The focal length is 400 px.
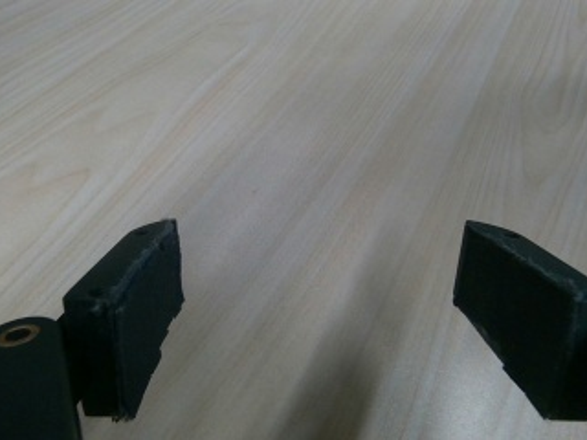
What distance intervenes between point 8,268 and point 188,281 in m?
0.066

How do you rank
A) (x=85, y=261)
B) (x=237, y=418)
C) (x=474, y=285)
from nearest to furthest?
1. (x=474, y=285)
2. (x=237, y=418)
3. (x=85, y=261)

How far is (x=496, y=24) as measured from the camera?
247 millimetres

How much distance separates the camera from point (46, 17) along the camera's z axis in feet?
0.732

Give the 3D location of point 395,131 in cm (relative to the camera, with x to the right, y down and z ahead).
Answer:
(4.9, -4.3, 19.2)

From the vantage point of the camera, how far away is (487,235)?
0.289ft

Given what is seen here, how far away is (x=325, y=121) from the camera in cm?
19.2

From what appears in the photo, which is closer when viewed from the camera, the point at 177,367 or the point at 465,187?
the point at 177,367

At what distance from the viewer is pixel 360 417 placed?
0.406 ft

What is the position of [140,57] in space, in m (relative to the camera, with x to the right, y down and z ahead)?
(-0.082, -0.086, 0.209)

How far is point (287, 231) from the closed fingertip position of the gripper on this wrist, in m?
0.045

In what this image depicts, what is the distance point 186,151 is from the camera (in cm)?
17.7

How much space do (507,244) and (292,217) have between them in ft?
0.297

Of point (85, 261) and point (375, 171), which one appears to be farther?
point (375, 171)

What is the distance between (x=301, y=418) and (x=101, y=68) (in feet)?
0.625

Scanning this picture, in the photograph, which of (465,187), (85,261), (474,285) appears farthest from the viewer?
(465,187)

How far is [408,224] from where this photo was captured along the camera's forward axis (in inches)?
6.42

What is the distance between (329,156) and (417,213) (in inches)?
1.81

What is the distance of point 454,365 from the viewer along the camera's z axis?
134mm

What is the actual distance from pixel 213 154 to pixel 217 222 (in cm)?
3.6

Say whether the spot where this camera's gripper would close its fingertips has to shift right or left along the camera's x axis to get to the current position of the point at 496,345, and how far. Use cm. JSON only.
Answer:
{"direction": "right", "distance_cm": 3.7}

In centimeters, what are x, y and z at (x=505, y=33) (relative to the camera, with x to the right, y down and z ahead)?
(12.8, -11.3, 24.2)

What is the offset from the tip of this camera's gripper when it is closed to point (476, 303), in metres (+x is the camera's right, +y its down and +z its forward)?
(0.035, 0.012, -0.021)

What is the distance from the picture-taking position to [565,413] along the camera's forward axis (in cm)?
7.2

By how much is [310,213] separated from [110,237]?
79 millimetres

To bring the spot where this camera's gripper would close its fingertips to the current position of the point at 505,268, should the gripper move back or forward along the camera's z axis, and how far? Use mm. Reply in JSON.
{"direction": "back", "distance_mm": 31}

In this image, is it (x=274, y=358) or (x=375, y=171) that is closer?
(x=274, y=358)
